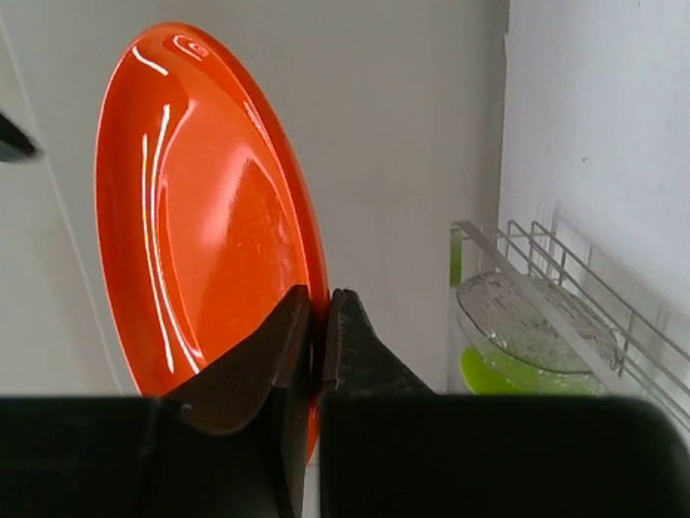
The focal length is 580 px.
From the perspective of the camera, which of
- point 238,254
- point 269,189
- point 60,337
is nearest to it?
point 269,189

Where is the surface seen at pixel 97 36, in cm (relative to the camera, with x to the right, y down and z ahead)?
(-24.7, -22.2, 56.8)

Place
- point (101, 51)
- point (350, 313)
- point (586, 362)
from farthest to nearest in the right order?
point (101, 51)
point (586, 362)
point (350, 313)

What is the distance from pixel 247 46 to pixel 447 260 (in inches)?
15.27

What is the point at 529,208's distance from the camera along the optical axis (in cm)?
68.5

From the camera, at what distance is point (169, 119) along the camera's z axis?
0.672 feet

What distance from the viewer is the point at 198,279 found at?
216 millimetres

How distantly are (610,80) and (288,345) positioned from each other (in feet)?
1.609

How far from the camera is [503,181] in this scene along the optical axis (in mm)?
734

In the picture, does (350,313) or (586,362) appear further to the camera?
(586,362)

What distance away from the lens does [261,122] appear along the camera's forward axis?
0.131 metres

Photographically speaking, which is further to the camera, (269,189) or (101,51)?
(101,51)

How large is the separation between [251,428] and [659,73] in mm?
481

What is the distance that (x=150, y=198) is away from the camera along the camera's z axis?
22.6 cm

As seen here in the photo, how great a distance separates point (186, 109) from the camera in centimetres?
19.7

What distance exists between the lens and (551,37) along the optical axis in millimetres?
569

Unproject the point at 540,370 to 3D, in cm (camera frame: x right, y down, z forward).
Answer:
(15.9, 9.0, 47.7)

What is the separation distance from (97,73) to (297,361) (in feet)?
1.900

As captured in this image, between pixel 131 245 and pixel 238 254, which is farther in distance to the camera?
pixel 131 245

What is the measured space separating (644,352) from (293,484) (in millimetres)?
495

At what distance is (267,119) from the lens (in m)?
0.132

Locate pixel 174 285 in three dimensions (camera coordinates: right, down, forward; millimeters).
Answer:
(-67, 10, 230)

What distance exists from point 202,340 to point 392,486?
0.202 m
